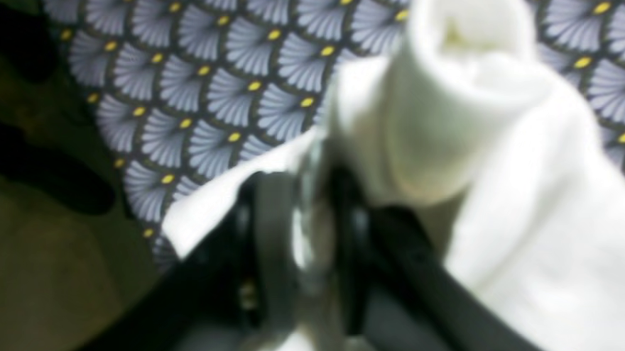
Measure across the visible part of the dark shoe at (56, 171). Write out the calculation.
Physical size ≈ 10.8 cm
Endpoints: (46, 193), (65, 154)
Size in pixels = sqrt((65 - 46)^2 + (193 - 154)^2) = 43 px
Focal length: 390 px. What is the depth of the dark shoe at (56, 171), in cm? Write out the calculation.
Distance = focal length * physical size / size in pixels = 390 * 10.8 / 43 = 98.0 cm
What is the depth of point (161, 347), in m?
0.059
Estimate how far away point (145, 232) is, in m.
0.187
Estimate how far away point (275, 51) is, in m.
0.189
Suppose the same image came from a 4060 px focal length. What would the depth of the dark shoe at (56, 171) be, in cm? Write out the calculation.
Distance = focal length * physical size / size in pixels = 4060 * 10.8 / 43 = 1019.7 cm
